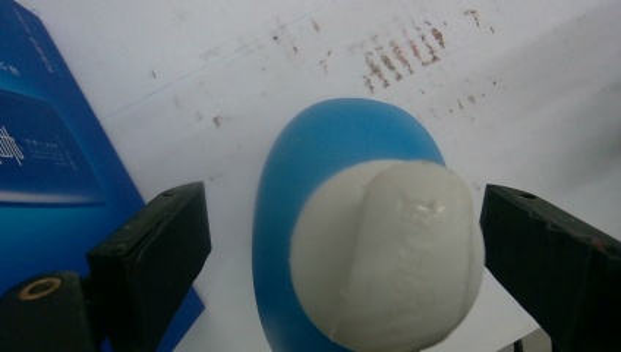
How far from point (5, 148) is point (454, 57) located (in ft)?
0.914

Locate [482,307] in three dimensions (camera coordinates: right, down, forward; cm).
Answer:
(13.4, 10.2, 24.6)

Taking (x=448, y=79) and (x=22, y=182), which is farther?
(x=448, y=79)

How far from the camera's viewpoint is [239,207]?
0.237 m

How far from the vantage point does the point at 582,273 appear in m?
0.062

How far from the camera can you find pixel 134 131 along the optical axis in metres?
0.234

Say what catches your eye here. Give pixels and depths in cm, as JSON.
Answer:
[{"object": "white cap", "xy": [388, 257], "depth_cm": 4.5}]

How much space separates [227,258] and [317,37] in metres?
0.179

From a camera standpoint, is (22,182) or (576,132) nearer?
(22,182)

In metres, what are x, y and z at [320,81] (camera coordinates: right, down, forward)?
(0.007, -0.072, 0.240)

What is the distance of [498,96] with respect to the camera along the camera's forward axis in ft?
0.810

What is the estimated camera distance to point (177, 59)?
0.772 ft

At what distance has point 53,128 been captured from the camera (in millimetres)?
175

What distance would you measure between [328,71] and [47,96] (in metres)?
0.180

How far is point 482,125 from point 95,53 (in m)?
0.297

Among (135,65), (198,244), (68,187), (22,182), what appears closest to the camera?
(198,244)

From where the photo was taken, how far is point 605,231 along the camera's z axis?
251 millimetres

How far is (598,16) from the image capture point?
0.251 meters
